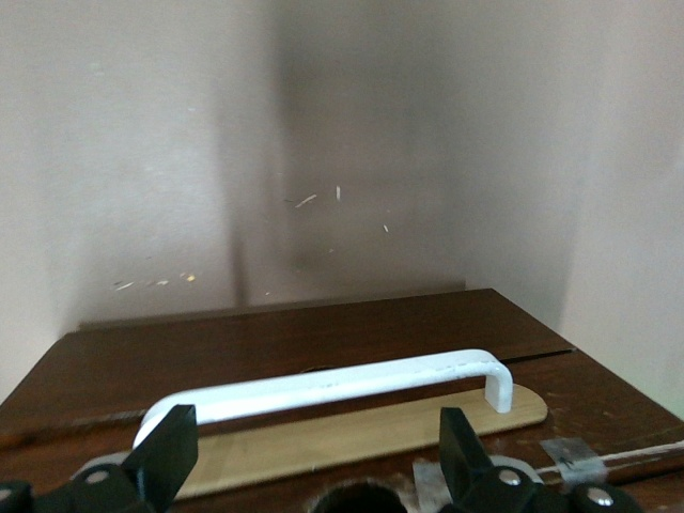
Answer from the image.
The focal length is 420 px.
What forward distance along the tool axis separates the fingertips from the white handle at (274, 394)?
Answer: 0.5 in
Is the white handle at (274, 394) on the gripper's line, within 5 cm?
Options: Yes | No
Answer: Yes
